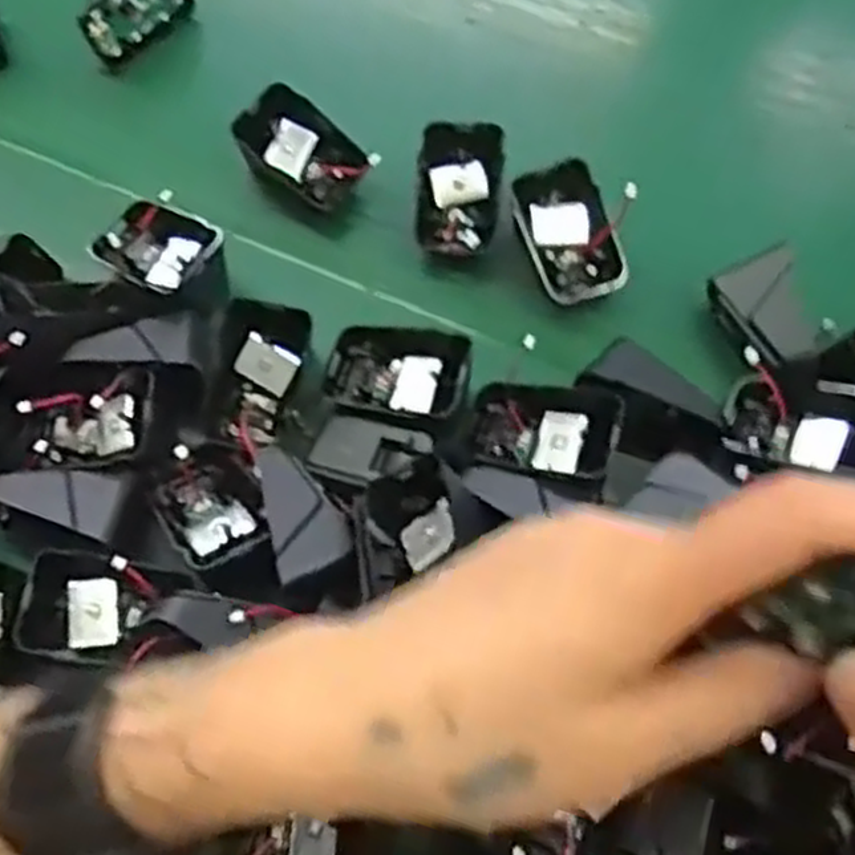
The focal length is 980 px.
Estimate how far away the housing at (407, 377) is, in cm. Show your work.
Edges: (325, 377), (470, 377)
Actual size ≈ 6.8 cm
Size in pixels = 470 - 325 = 145 px
Distance from the camera = focal length × actual size / size in pixels = 980 × 6.8 / 145 = 46.0 cm
